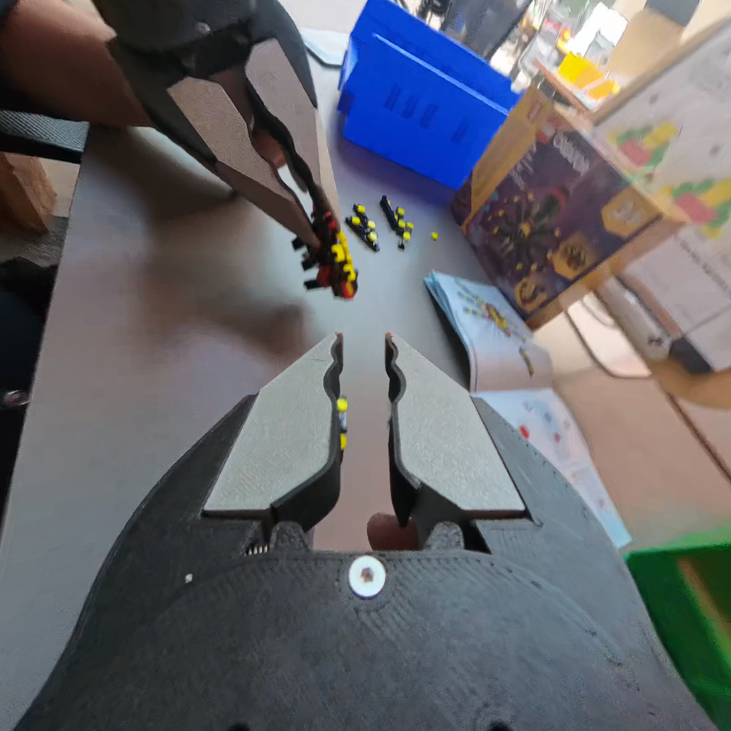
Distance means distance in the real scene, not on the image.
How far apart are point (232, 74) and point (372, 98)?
24.4 cm

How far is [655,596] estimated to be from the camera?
18.5 cm

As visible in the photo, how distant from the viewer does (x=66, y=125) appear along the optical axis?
0.297 meters

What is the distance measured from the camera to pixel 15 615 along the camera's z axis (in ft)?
0.370

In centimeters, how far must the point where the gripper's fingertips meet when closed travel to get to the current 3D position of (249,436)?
8.5

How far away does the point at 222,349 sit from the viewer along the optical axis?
194 mm

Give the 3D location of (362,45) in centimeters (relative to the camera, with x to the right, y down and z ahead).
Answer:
(-0.4, -47.4, 45.5)

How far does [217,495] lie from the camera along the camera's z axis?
0.217 ft

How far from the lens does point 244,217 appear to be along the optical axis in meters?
0.258

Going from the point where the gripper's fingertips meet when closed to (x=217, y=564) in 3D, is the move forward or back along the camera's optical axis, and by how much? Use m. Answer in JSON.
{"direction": "back", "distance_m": 0.098}

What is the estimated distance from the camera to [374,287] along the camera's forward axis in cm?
27.7

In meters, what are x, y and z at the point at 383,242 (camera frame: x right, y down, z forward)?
(0.019, -0.127, 0.317)

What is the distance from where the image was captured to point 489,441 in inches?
3.14

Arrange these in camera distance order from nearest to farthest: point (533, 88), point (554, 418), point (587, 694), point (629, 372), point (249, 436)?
1. point (587, 694)
2. point (249, 436)
3. point (554, 418)
4. point (533, 88)
5. point (629, 372)

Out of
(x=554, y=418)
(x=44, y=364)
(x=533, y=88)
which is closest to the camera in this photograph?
(x=44, y=364)

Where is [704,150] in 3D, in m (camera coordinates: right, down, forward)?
(0.317, -0.201, 0.287)

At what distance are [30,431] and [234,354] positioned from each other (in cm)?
9.6

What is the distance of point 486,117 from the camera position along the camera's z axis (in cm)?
36.4

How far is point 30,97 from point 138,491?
32.0cm

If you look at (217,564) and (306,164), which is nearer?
(217,564)

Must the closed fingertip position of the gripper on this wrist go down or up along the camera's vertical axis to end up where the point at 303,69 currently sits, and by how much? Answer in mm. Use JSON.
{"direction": "up", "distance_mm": 146}

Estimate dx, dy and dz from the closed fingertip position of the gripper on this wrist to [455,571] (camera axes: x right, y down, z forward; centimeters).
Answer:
(1.5, 4.8, -10.2)

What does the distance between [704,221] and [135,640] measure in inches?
17.71

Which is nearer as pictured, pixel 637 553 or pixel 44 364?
pixel 44 364

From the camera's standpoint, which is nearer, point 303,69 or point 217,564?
point 217,564

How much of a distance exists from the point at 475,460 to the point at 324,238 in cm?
14.6

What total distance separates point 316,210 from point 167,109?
0.085m
